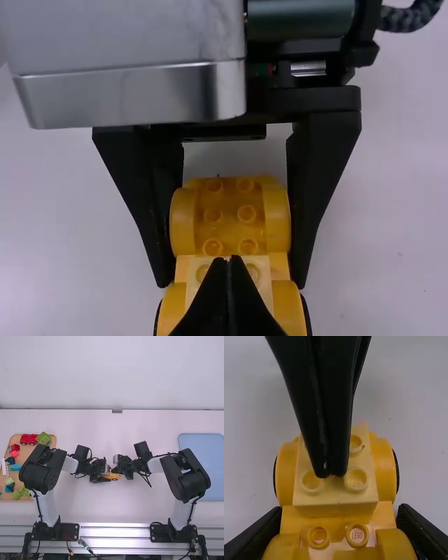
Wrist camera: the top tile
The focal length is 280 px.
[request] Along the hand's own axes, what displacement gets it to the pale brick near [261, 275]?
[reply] right 0.5 inches, then down 0.2 inches, then forward 0.1 inches
